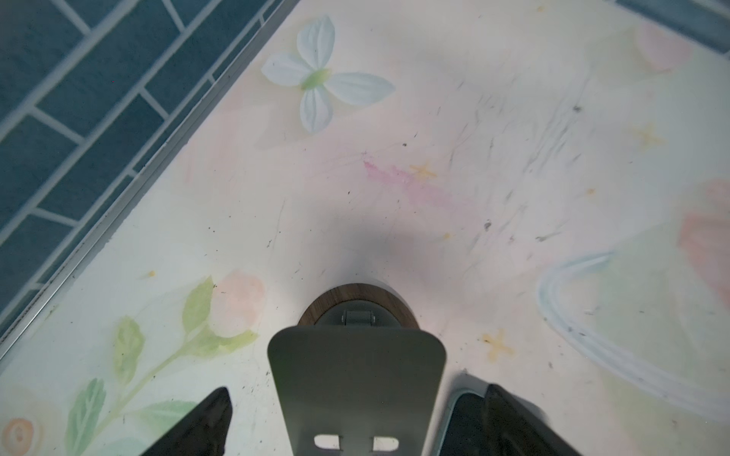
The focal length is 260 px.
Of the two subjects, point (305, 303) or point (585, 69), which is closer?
point (305, 303)

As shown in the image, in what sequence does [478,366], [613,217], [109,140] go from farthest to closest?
[109,140], [613,217], [478,366]

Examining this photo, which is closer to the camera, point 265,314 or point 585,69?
point 265,314

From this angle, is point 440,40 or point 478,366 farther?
point 440,40

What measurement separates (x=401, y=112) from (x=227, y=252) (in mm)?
186

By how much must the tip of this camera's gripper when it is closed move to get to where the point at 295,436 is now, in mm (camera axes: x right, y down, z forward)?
(-27, 32, 28)

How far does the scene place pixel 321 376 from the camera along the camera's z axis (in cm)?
9.9

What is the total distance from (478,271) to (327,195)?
0.435ft

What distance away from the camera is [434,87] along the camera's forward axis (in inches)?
9.24

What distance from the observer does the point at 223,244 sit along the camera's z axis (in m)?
0.20

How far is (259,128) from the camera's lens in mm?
225

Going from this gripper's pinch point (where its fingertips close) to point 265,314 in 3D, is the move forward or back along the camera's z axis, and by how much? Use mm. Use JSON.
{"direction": "forward", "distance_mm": 98}

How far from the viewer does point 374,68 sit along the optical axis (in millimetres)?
239

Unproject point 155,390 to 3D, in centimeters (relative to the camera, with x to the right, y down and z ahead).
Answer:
(-14.1, 9.3, 18.1)

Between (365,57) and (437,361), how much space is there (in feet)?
0.84

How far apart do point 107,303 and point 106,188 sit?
11.8 cm

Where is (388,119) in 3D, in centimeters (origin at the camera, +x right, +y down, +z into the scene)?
(2.9, -10.8, 22.8)

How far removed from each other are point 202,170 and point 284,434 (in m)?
0.20

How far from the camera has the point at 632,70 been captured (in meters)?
0.24

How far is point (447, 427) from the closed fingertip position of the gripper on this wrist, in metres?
0.11

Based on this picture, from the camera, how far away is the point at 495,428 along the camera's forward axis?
8.3 cm

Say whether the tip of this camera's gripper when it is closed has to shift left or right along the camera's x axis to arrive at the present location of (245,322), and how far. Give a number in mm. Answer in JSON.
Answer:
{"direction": "left", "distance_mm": 81}

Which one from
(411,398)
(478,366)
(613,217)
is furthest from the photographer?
(613,217)

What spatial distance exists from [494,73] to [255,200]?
24.3cm

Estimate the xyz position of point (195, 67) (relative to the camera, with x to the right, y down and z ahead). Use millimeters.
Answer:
(-164, -175, 263)

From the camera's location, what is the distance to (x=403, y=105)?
0.757 feet

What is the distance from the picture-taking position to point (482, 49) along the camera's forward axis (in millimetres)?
244
